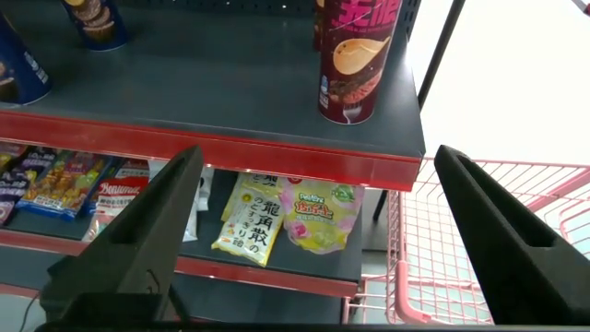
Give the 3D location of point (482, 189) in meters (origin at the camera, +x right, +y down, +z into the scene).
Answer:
(0.064, 0.008, 0.101)

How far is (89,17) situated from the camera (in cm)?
39.8

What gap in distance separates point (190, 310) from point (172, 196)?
1.04m

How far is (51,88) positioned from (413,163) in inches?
17.68

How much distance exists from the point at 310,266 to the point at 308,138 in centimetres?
42.2

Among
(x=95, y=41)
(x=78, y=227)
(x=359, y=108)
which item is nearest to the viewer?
(x=359, y=108)

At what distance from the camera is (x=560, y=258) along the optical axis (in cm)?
7.3

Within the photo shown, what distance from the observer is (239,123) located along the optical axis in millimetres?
338

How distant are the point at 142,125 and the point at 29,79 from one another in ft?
0.48

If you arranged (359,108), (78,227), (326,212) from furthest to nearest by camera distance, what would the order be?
(78,227), (326,212), (359,108)

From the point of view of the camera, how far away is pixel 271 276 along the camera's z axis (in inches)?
26.17

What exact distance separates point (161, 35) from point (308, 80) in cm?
26.5

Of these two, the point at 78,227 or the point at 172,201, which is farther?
the point at 78,227

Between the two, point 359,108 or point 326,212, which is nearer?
point 359,108

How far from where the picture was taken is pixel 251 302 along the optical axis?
3.238 ft

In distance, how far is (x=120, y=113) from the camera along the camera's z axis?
34.7 cm

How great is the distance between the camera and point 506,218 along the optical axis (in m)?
0.09

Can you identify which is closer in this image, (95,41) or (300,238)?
(95,41)

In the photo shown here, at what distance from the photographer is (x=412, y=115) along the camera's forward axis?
0.35 metres

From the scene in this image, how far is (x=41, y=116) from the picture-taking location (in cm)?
35.4

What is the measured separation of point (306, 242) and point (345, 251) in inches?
3.81

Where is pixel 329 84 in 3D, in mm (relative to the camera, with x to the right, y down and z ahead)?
(38, -84, 307)

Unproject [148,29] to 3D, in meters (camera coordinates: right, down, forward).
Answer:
(-0.237, -0.227, 0.495)
